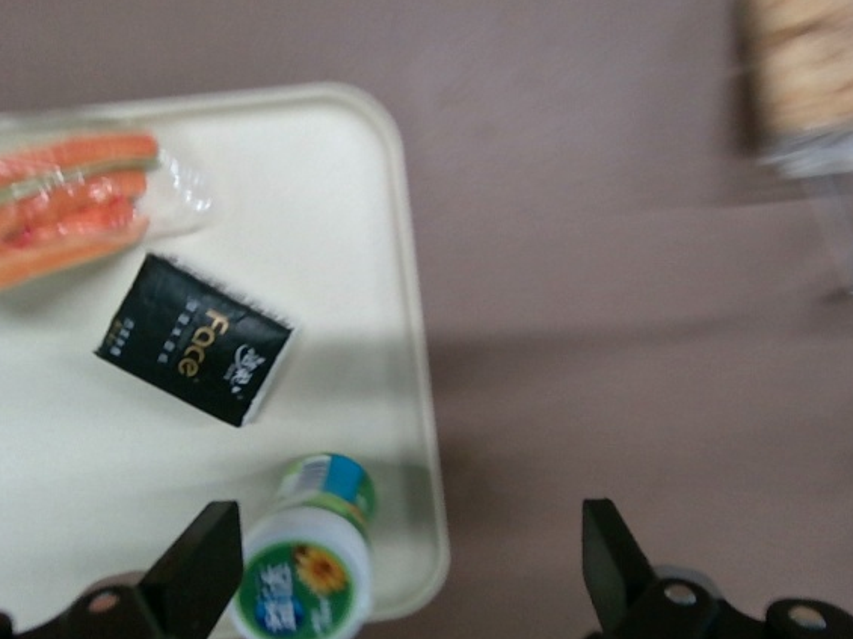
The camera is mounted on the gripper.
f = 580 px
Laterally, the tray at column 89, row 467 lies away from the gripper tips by 7.0 in to the left.
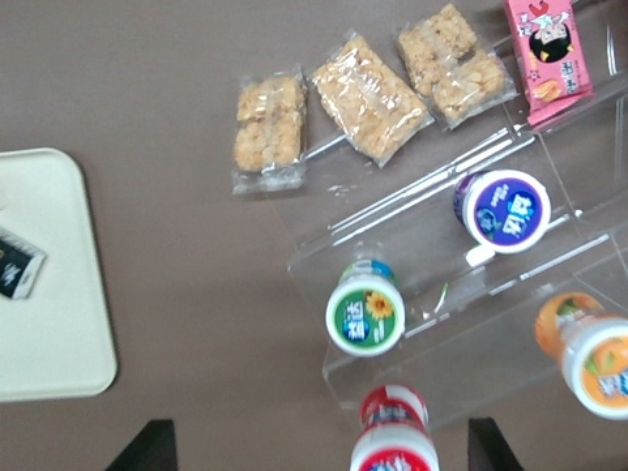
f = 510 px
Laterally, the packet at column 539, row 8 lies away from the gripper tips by 6.1 in to the right.
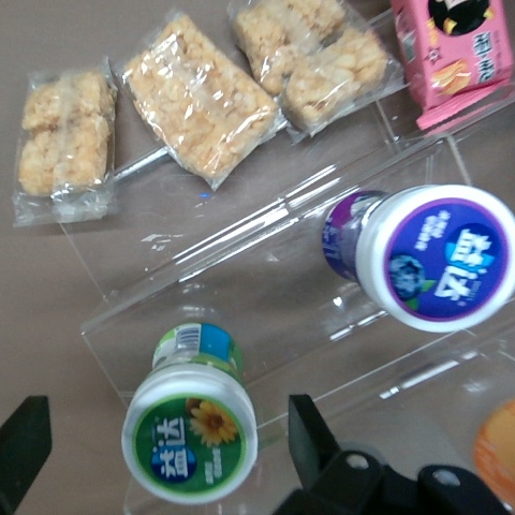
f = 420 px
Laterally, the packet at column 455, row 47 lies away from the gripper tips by 6.2 in to the right.
